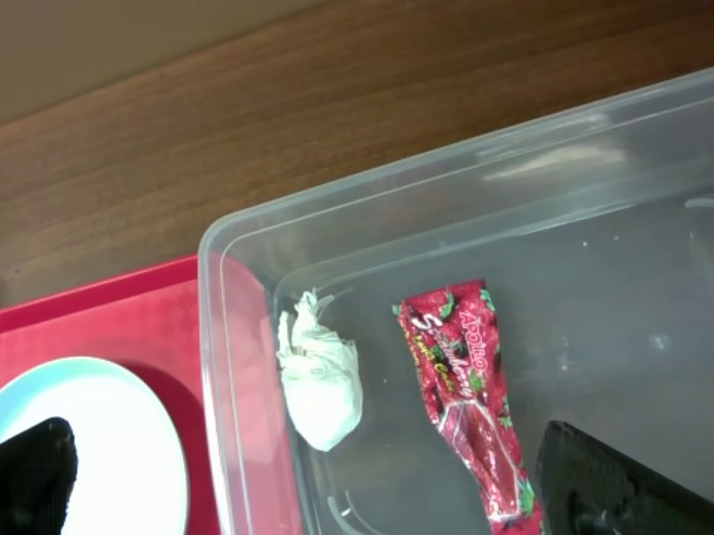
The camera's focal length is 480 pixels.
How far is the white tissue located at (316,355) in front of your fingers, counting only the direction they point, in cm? 16 centimetres
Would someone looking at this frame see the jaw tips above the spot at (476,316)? No
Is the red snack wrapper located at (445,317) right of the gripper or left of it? Right
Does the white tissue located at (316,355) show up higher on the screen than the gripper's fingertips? Yes
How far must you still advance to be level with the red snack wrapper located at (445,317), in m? 0.17 metres
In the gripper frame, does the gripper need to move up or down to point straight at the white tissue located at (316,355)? Down
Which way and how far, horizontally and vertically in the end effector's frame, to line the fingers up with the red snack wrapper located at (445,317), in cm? Right 8 centimetres, down 7 centimetres
